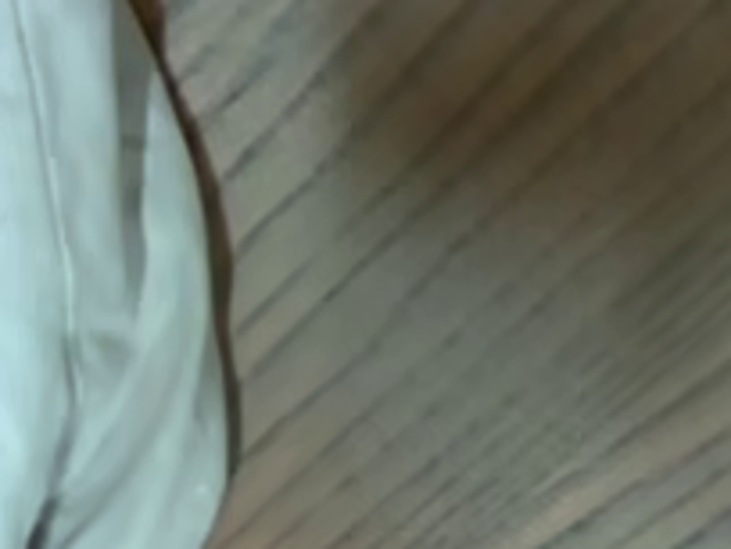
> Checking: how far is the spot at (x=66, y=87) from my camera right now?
Around 22.0 cm.
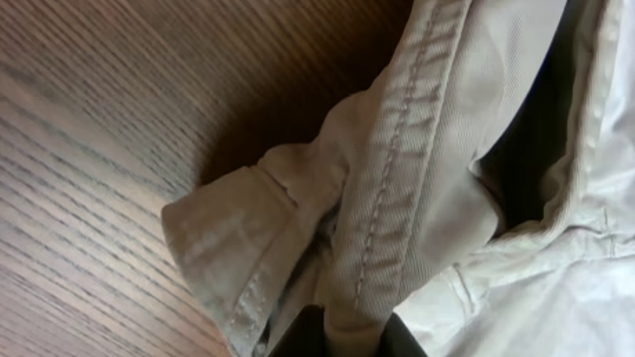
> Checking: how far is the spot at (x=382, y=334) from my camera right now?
Around 8.0 cm.
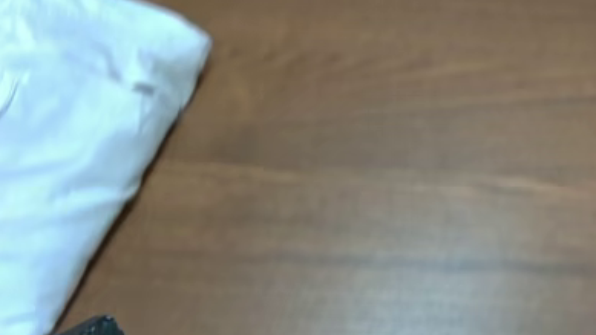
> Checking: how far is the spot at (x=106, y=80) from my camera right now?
Around 37.9 cm.
